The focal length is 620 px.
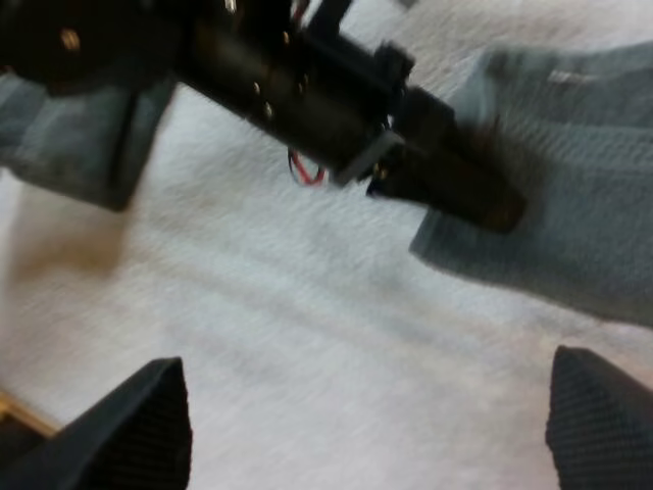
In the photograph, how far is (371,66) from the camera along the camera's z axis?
278 mm

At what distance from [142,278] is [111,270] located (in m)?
0.036

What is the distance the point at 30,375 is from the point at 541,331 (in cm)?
41.7

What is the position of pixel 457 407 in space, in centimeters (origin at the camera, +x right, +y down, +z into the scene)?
(7.3, 9.0, 36.7)

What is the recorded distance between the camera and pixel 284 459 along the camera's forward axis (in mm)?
408

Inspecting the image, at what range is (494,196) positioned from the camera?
336 millimetres

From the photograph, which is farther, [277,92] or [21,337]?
[21,337]

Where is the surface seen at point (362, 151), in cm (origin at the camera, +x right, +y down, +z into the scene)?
(1.4, -5.0, 29.9)

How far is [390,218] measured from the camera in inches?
16.55

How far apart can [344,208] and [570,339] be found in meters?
0.173

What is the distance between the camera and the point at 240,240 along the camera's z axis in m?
0.472

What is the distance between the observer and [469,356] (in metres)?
0.371

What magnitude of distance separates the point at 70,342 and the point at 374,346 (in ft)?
0.895

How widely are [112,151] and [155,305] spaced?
12.9 centimetres

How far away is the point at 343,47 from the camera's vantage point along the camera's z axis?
0.274 metres

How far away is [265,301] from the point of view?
0.447m

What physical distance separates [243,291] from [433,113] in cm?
23.2

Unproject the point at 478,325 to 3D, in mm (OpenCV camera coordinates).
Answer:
(87, 42, 374)

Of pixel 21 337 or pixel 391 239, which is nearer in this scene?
pixel 391 239

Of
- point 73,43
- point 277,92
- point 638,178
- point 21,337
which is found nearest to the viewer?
point 73,43

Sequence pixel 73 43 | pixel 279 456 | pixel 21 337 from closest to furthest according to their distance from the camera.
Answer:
pixel 73 43 < pixel 279 456 < pixel 21 337

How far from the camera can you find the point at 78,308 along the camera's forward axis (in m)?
0.527

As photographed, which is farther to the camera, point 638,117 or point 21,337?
point 21,337
